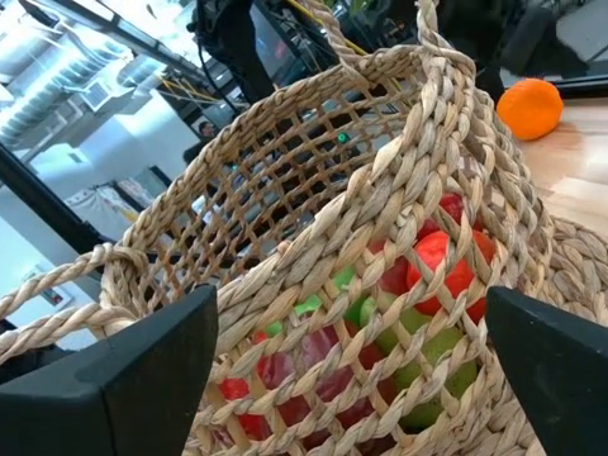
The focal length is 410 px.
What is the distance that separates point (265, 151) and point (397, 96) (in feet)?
0.441

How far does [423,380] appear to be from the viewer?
182 mm

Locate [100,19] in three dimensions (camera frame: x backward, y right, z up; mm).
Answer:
(-3165, -1555, 1598)

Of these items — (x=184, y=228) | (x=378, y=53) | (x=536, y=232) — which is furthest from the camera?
(x=184, y=228)

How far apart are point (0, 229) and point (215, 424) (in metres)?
5.920

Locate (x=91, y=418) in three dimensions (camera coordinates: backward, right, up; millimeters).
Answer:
(-55, -29, -26)

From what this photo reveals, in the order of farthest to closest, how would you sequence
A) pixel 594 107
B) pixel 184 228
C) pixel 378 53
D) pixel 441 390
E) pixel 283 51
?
pixel 283 51 > pixel 594 107 > pixel 184 228 > pixel 378 53 > pixel 441 390

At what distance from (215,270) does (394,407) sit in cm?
26.6

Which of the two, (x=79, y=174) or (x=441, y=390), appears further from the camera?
(x=79, y=174)

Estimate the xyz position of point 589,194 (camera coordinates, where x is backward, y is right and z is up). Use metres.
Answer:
(-0.358, 0.259, 0.031)

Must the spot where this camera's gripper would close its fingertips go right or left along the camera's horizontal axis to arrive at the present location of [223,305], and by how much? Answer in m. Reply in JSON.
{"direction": "left", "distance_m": 0.045}

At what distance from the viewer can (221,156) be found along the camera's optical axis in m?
0.378

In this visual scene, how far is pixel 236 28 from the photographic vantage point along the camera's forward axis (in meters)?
0.610

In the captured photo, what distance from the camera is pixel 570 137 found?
45.6 cm

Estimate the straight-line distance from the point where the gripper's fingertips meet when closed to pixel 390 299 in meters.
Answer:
0.069

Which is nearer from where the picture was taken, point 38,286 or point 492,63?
point 38,286

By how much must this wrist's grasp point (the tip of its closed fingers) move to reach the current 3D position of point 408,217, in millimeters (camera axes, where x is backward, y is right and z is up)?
(-58, 29, 23)

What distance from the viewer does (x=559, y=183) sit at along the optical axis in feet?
1.316

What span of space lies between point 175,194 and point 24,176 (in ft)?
1.596

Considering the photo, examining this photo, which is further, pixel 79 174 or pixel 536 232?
pixel 79 174

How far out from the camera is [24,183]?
686mm

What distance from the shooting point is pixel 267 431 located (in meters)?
0.184

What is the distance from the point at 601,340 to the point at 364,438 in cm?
12.7

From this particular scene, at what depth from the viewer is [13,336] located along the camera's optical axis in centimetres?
16.4

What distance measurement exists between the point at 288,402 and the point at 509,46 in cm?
37.6

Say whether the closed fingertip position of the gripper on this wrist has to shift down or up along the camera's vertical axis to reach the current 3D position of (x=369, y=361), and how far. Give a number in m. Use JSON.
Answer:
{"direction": "down", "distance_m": 0.040}

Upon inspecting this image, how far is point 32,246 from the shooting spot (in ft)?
16.680
